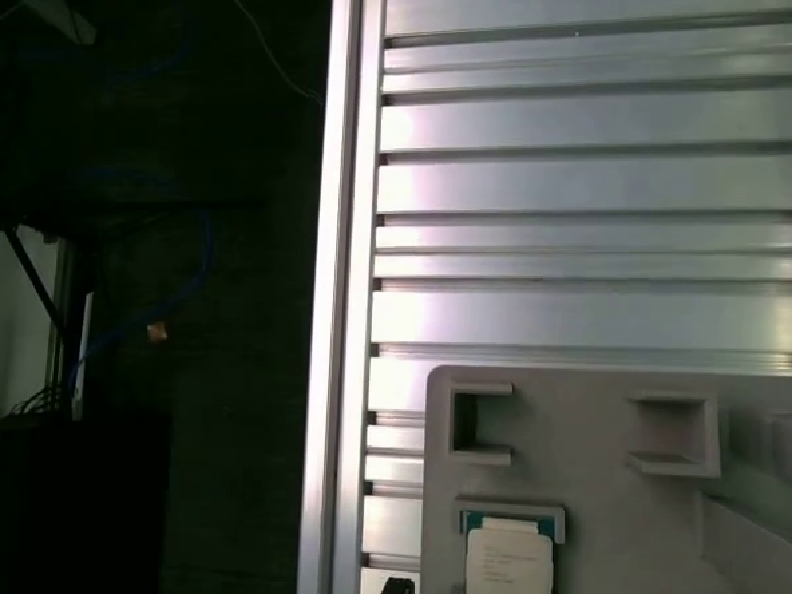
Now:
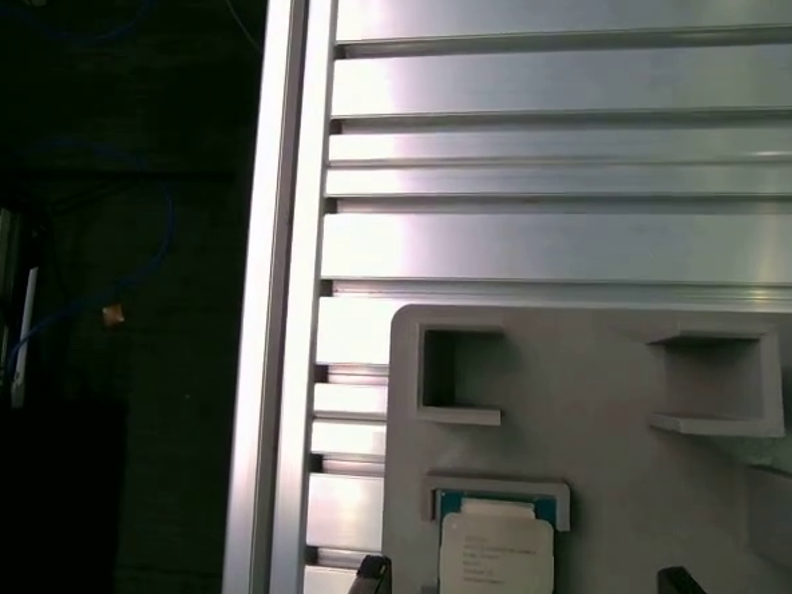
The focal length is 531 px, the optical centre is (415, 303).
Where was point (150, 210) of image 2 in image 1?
[190, 234]
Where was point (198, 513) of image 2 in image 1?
[237, 517]
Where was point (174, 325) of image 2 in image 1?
[213, 342]
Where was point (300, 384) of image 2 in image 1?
[355, 427]
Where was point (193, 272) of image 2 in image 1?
[230, 292]
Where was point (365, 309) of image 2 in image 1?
[406, 367]
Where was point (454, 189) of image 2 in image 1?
[475, 272]
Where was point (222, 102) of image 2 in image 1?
[256, 132]
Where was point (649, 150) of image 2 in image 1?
[630, 242]
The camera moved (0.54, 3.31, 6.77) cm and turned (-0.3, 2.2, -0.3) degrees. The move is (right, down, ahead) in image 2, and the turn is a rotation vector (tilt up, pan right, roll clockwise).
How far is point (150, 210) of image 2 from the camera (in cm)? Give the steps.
Match in image 1: (190, 234)
Lens distortion: small
Corrected for the turn = (190, 234) rotated by (0.3, -2.2, 0.3) degrees = (166, 229)
Disparity in y = 229 - 210 = 19 px
Pixels from centre = 229 - 303 = -74 px
Depth = (focal length · move down - pixels from centre · move ahead) / disparity = (531 · 3.31 - (-74) · 6.77) / 19 = (1757.61 - (-500.98)) / 19 = 2258.59 / 19 = 118.9 cm
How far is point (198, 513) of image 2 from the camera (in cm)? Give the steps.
Match in image 1: (237, 517)
Lens distortion: small
Corrected for the turn = (237, 517) rotated by (0.3, -2.2, 0.3) degrees = (213, 516)
Disparity in x = 213 - 198 = 15 px
Pixels from centre = 213 - 415 = -202 px
Depth = (focal length · move right - pixels from centre · move ahead) / disparity = (531 · 0.54 - (-202) · 6.77) / 15 = (286.74 - (-1367.54)) / 15 = 1654.28 / 15 = 110.3 cm
